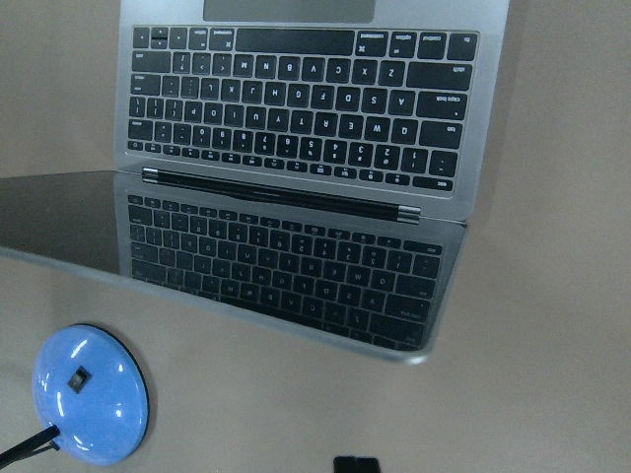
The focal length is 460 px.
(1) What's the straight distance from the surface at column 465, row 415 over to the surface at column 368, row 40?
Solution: 10.6 in
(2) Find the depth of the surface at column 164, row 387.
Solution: 16.5 in
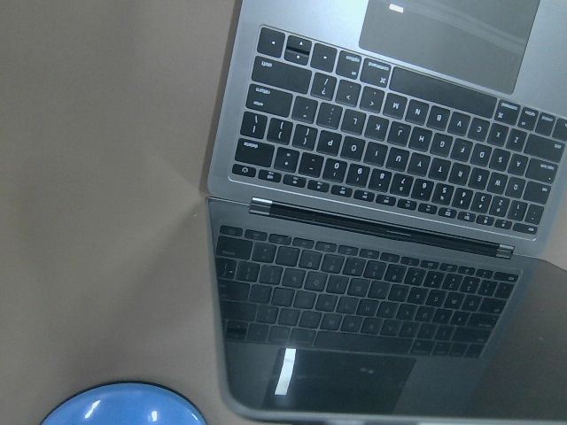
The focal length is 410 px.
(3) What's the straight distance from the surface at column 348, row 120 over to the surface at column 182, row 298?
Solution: 7.1 in
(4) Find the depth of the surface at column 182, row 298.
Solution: 12.3 in
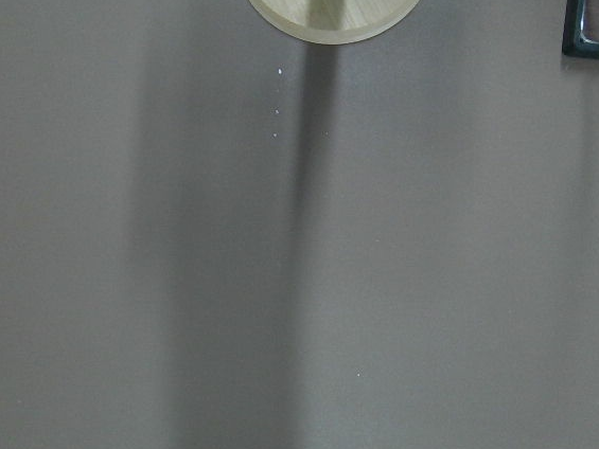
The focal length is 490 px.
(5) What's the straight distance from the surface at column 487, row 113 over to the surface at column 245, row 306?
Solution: 8.7 in
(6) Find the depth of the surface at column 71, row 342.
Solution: 14.4 in
